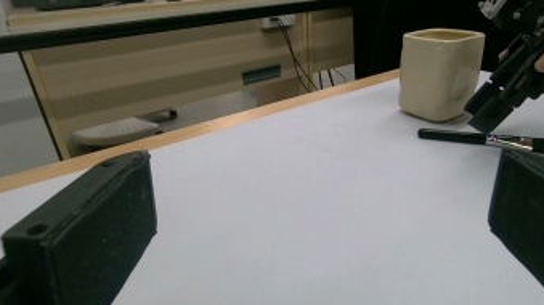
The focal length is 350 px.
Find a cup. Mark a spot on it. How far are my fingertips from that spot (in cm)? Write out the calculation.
Where the fingertips would meet: at (314, 164), depth ≈ 11.4 cm
Cup: at (440, 61), depth ≈ 42.2 cm
Ahead = object depth - fingertip depth = 42.2 - 11.4 = 30.8 cm
Right of the fingertips ≈ 18.0 cm
Down from the fingertips ≈ -10.4 cm
Distance = √(ahead² + right² + down²) = √(30.8² + 18.0² + (-10.4)²) = 37.2 cm
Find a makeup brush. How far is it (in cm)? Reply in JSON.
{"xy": [495, 138], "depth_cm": 39.5}
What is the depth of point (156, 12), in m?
1.270
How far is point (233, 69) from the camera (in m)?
1.593
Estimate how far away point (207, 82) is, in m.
1.552
